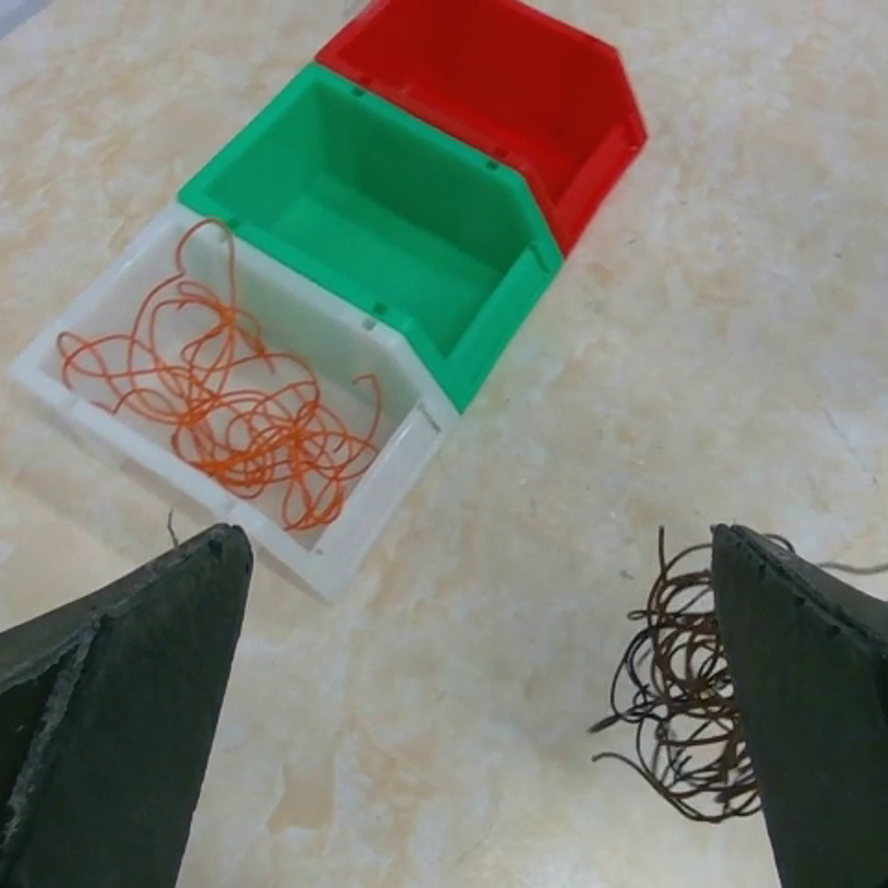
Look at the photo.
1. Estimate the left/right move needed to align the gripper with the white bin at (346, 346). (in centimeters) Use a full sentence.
The lateral shift required before the jaws line up with the white bin is 6.8 cm left.
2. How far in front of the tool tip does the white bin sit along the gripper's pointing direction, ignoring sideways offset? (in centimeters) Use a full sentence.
Only counting the approach direction, the white bin is forward of the fingertip plane by 22.3 cm.
